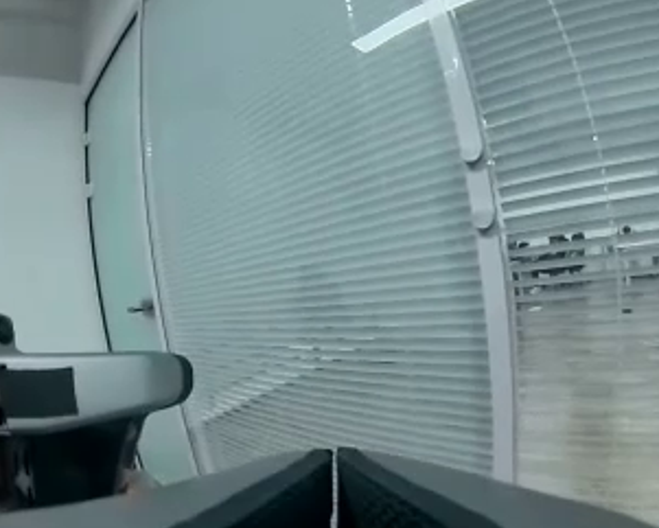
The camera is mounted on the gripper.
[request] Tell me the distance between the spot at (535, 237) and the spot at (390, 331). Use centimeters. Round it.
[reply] Approximately 31 cm.
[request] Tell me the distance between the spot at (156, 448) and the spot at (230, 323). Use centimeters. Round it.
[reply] Approximately 127 cm.
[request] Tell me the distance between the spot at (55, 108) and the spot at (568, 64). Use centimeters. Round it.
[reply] Approximately 274 cm.
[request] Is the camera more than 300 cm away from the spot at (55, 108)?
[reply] No.
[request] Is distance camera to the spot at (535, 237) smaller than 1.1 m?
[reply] Yes.
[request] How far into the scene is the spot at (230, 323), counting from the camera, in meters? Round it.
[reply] Approximately 0.94 m.
